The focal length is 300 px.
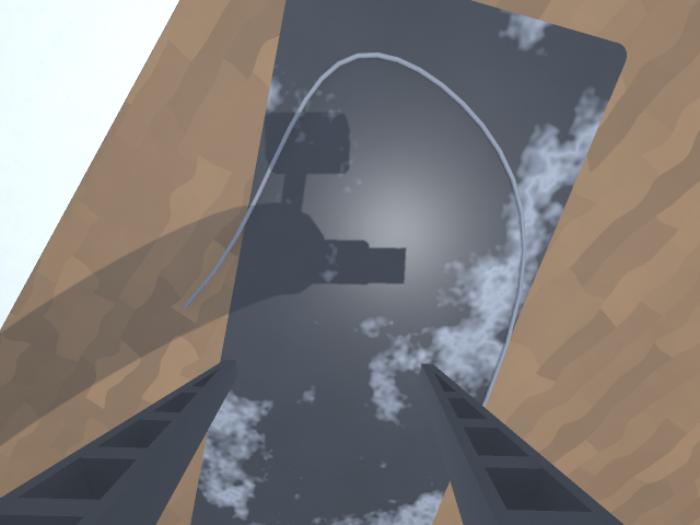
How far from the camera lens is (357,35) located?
7.93 inches

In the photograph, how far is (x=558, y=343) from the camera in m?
0.246

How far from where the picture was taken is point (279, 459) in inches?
11.00

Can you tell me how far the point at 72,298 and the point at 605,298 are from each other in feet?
1.439

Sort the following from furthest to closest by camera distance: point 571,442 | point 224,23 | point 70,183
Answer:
point 70,183 > point 571,442 > point 224,23

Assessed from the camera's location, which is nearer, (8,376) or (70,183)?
(8,376)

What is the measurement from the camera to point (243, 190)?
22.7cm

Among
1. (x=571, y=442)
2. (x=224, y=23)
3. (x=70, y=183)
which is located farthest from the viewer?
(x=70, y=183)

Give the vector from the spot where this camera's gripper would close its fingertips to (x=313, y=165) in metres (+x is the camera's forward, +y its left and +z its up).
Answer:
(0.093, 0.018, 0.119)

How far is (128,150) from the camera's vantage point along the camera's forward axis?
0.223 metres

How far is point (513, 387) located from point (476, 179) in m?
0.180

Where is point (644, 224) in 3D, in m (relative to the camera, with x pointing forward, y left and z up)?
(0.223, -0.222, 0.028)

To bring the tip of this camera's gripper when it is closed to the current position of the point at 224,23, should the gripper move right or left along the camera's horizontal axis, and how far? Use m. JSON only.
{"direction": "left", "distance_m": 0.076}

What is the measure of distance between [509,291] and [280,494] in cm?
28.6

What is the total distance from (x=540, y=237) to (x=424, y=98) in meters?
0.135

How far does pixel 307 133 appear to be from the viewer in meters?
0.216

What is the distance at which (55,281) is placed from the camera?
9.76 inches

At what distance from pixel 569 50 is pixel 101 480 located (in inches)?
12.40

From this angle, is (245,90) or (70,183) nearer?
(245,90)

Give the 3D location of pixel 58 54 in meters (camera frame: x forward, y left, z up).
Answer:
(0.831, 0.817, 0.584)

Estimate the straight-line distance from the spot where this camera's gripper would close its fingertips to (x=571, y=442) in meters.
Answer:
0.276

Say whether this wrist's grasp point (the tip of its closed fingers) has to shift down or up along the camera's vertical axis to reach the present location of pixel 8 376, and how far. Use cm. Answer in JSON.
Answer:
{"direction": "down", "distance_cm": 5.8}

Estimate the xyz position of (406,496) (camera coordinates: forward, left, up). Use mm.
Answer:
(284, -54, -224)

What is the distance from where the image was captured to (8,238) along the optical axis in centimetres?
95.3

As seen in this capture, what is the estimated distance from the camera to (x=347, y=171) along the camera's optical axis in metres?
0.221

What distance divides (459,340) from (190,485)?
0.294 m
